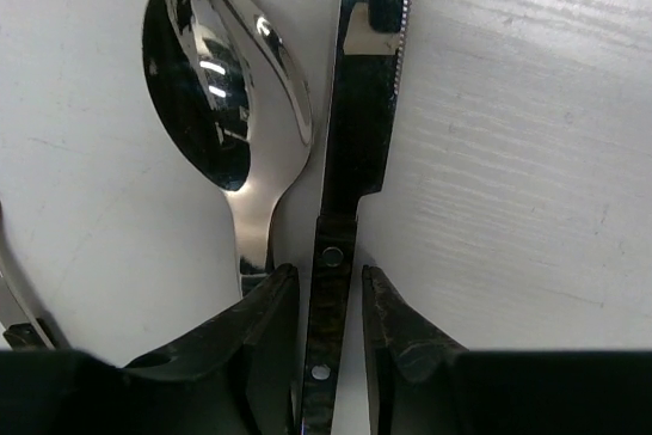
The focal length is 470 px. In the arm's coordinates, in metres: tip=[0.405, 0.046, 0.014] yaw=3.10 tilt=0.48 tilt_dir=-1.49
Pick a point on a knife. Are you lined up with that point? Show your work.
Knife: pixel (361, 90)
Going straight down, the gripper lands at: (328, 277)
Offset right in the image ≈ 0.011 m
Offset up in the image ≈ 0.058 m
Image right, in the arm's axes = (cos(yaw), sin(yaw)) = (cos(3.10), sin(3.10)) = (-0.999, 0.042)
Image up, in the arm's axes = (-sin(yaw), cos(yaw)) = (-0.042, -0.999)
Move = offset right × image right + offset up × image up = 0.011 × (-0.999, 0.042) + 0.058 × (-0.042, -0.999) = (-0.013, -0.057) m
Target = tip + move = (0.405, 0.046) + (-0.013, -0.057) = (0.392, -0.011) m
Length of the move = √((-0.013)² + (-0.057)²) = 0.058 m
Lined up (within 0.02 m)? 0.058 ≥ 0.02, so no
